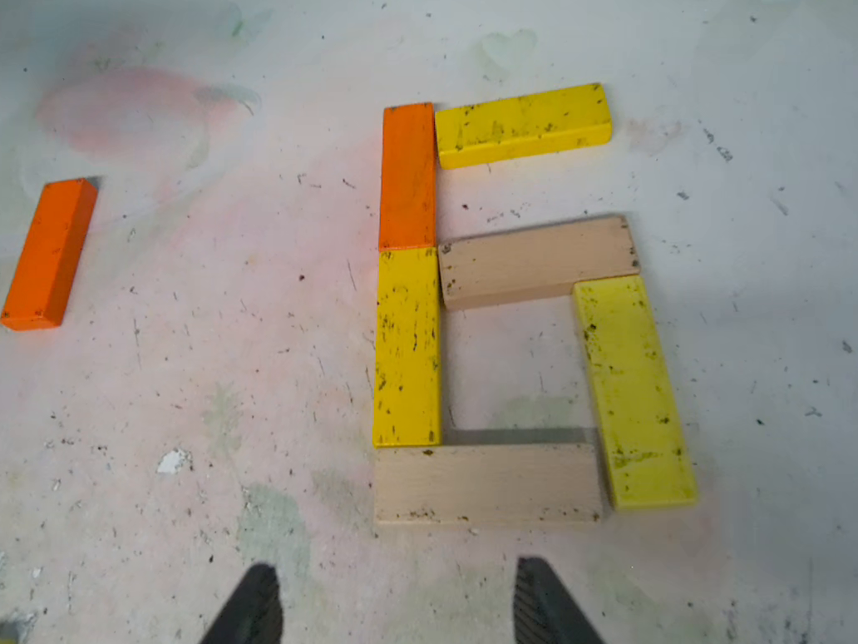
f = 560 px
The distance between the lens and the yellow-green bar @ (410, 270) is 28 cm.
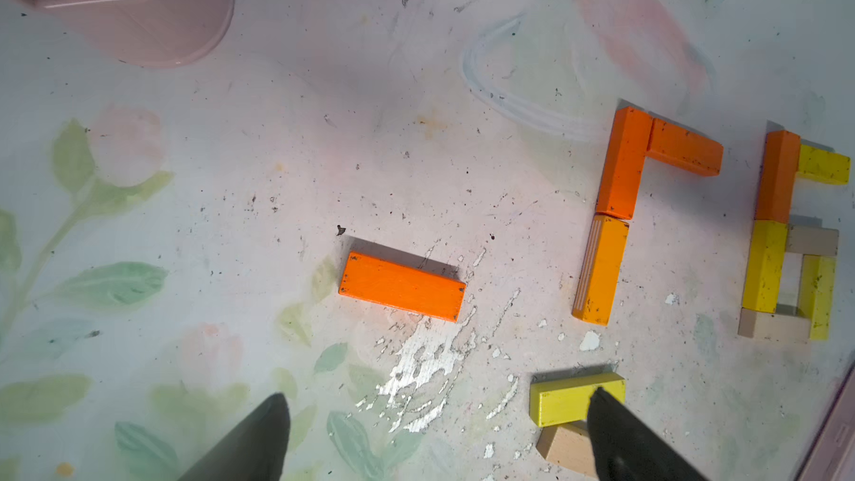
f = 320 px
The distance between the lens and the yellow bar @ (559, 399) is 27 cm.
